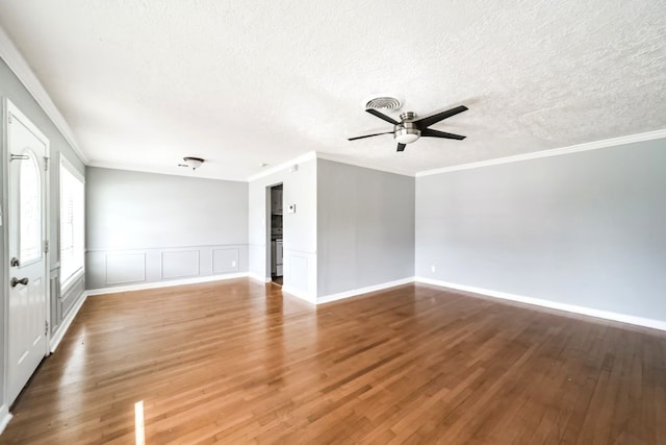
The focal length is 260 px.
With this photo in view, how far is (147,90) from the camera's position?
88.5 inches

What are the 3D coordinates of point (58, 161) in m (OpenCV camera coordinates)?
(-3.09, -0.69, 2.94)

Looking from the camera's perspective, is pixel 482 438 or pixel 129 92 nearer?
pixel 482 438

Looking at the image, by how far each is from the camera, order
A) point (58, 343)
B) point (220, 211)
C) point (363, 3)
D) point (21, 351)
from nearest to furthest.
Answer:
point (363, 3)
point (21, 351)
point (58, 343)
point (220, 211)

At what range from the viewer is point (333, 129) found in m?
3.19

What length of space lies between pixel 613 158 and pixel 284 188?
4.98 meters

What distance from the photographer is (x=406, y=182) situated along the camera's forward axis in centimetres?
573

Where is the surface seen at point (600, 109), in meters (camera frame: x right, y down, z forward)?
(2.72, -1.14, 2.66)

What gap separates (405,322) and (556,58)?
9.97 feet

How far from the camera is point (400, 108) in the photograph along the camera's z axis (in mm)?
2547

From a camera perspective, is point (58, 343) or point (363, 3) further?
point (58, 343)

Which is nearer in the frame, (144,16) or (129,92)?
(144,16)

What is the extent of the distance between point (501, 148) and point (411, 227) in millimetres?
2372

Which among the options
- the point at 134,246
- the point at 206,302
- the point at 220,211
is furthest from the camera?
the point at 220,211

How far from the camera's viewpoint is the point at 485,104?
2.54m

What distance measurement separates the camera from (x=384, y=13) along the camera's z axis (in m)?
1.44

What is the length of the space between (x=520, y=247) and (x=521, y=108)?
8.85ft

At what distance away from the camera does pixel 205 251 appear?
5992 mm

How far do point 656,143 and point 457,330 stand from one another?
345 cm

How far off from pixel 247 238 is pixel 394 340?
15.5 ft

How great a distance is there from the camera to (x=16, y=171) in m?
1.91

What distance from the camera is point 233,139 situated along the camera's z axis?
11.6ft

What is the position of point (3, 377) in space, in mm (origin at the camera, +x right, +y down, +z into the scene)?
(-2181, 1027, 1730)
